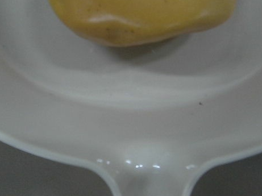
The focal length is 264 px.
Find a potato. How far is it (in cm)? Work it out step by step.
Pixel: (141, 1)
Edges: (51, 6), (235, 6)
Apparent size = 235 - 51 = 184 px
Actual size ≈ 8.8 cm
Distance from the camera = focal length * actual size / apparent size = 264 * 8.8 / 184 = 12.6 cm
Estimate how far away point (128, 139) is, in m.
0.144
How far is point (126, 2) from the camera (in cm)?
12.0
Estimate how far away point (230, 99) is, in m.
0.162
